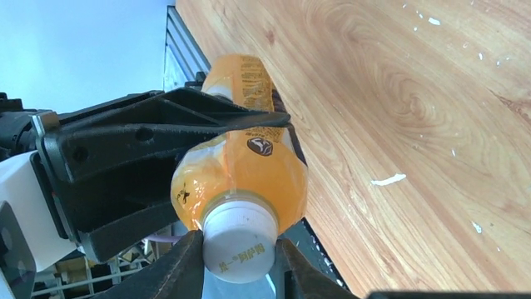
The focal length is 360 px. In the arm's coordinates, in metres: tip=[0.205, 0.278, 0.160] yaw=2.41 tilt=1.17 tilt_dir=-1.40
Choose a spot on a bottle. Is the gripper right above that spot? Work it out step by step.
Bottle: pixel (239, 179)
Spot straight below the gripper: (460, 195)
Gap right in the picture ~ -0.011 m
Gap up in the picture ~ 0.024 m
Picture right, in the arm's axes = (cos(yaw), sin(yaw)) = (cos(2.41), sin(2.41)) = (-0.744, 0.668)
Picture up, in the arm's axes = (-sin(yaw), cos(yaw)) = (-0.668, -0.744)
Move = gap right * picture right + gap up * picture up = -0.011 * (-0.744, 0.668) + 0.024 * (-0.668, -0.744) = (-0.008, -0.025) m
Goal = tip + move = (0.205, 0.278) + (-0.008, -0.025) = (0.197, 0.253) m
Length of the move = sqrt((-0.008)**2 + (-0.025)**2) = 0.026 m
Lined up (within 0.02 m)? 0.026 >= 0.02, so no
